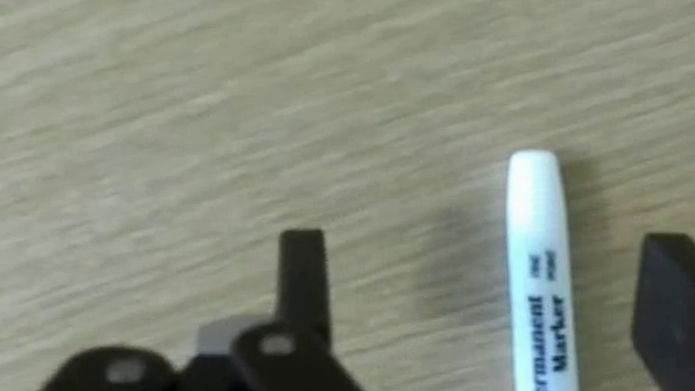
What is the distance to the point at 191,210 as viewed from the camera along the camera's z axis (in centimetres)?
19.0

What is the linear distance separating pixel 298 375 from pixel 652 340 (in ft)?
0.249

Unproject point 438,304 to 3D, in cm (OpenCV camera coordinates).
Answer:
(1.8, 2.2, 19.8)

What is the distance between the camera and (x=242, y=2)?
0.607 ft

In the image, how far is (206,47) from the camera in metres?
0.186

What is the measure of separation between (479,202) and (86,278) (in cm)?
7.9

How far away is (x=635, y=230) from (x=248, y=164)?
0.260 ft

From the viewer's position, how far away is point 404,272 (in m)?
0.196

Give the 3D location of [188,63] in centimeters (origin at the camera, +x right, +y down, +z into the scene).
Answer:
(-3.0, -2.5, 18.6)

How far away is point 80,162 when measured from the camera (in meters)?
0.186

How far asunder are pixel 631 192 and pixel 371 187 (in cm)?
5.3

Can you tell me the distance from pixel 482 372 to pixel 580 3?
0.076 meters

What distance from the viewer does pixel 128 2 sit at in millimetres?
183

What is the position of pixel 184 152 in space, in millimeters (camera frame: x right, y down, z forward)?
(-32, -8, 188)

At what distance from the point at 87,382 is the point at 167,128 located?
0.082m

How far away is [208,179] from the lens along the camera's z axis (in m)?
0.189

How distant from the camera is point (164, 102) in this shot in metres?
0.186

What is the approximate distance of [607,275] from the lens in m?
0.201
